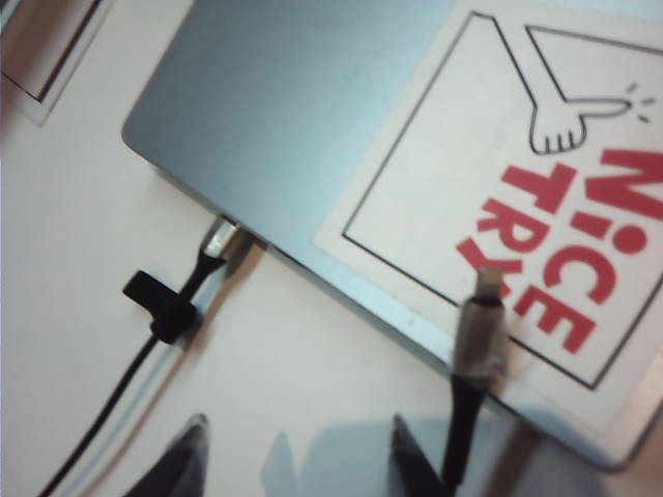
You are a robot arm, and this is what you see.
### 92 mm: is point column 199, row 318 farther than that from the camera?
Yep

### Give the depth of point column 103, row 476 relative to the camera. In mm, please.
Approximately 194 mm

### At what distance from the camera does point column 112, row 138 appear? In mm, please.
Approximately 264 mm

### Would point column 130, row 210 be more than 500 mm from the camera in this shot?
Nope

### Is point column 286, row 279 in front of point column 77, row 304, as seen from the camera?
Yep

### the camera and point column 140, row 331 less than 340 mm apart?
Yep

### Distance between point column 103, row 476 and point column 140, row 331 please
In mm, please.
Approximately 60 mm

